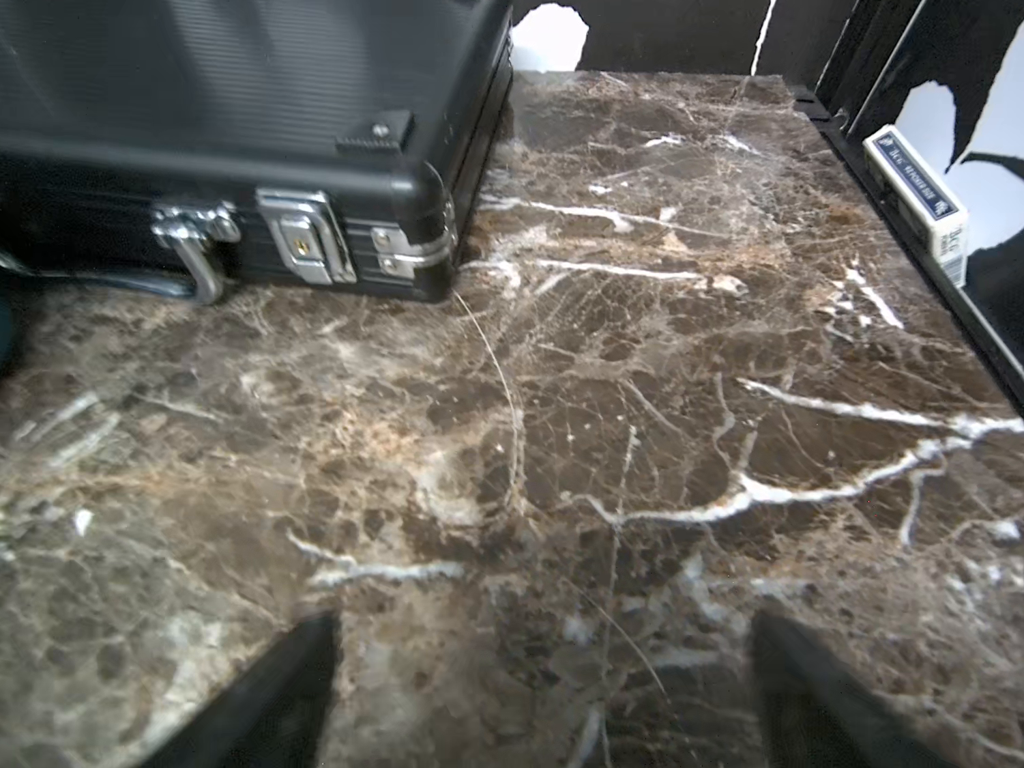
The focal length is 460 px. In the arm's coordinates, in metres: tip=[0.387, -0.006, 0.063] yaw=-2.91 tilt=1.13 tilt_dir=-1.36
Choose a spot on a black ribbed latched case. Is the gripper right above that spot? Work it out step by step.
Black ribbed latched case: at (159, 119)
Going straight down, the gripper lands at: (535, 671)
Offset right in the picture ≈ -0.148 m
Offset up in the picture ≈ 0.160 m
Picture right, in the arm's axes = (cos(yaw), sin(yaw)) = (cos(-2.91), sin(-2.91)) = (-0.973, -0.230)
Picture up, in the arm's axes = (-sin(yaw), cos(yaw)) = (0.230, -0.973)
Move = offset right × picture right + offset up × picture up = -0.148 × (-0.973, -0.230) + 0.160 × (0.230, -0.973) = (0.181, -0.122) m
New position = tip + move = (0.387, -0.006) + (0.181, -0.122) = (0.568, -0.128) m
Length of the move = √(0.181² + (-0.122)²) = 0.218 m
Lined up (within 0.02 m)? 0.218 ≥ 0.02, so no
